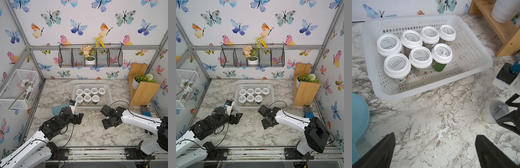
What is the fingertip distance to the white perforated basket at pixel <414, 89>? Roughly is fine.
Approx. 5 inches
